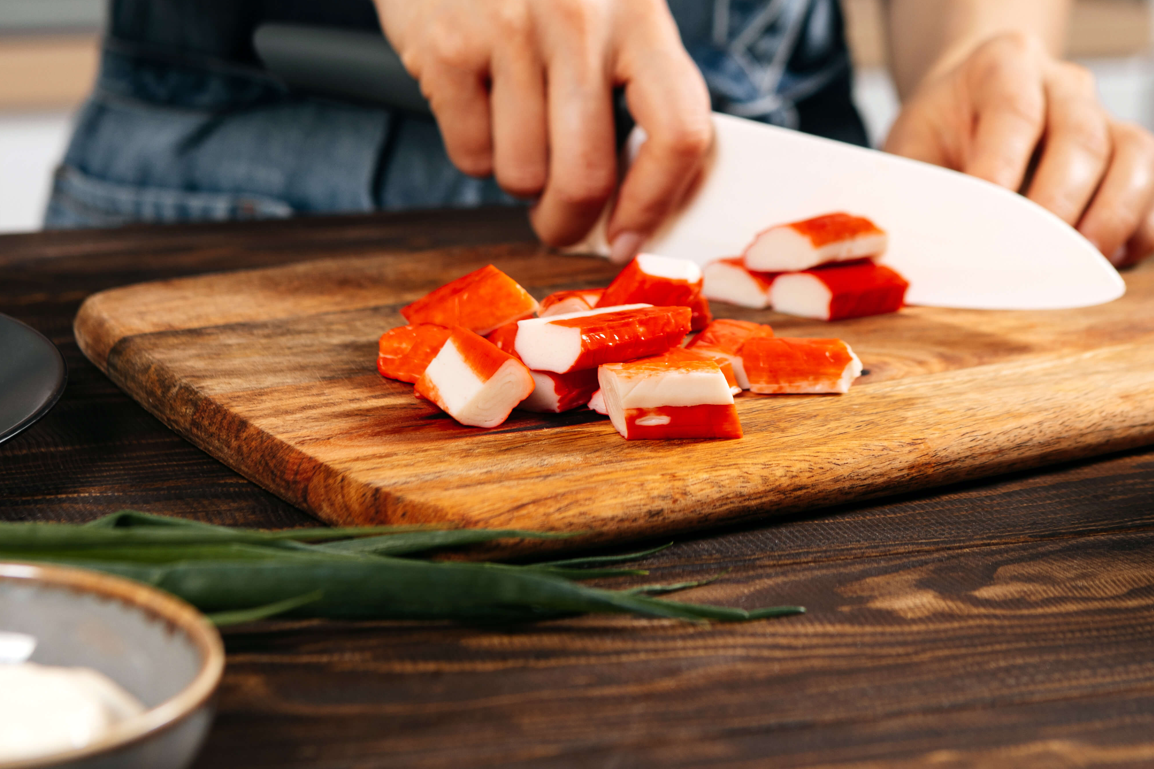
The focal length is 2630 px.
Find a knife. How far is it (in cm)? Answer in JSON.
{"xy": [786, 186], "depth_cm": 88.6}
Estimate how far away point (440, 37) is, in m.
0.85
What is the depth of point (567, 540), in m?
0.69
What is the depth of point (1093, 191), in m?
0.90
